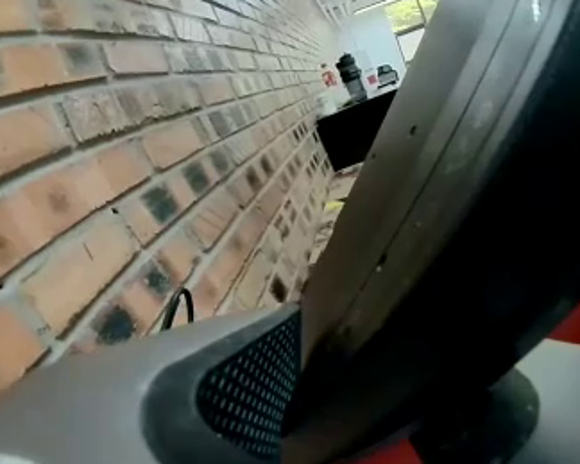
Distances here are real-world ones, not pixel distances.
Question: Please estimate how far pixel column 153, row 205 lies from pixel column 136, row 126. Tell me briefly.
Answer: Roughly 96 millimeters.

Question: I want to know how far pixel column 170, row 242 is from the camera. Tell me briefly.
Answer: Estimated at 319 millimeters.

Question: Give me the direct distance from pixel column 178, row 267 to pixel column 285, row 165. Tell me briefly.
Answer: Around 443 millimeters, point to point.

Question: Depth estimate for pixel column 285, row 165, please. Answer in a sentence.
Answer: That's 690 millimeters.

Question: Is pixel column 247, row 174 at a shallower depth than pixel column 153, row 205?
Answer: No

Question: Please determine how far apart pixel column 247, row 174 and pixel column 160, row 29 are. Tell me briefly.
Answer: approx 293 millimeters

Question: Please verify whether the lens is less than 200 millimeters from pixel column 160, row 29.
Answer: No

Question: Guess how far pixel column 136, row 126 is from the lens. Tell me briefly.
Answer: Maybe 297 millimeters.

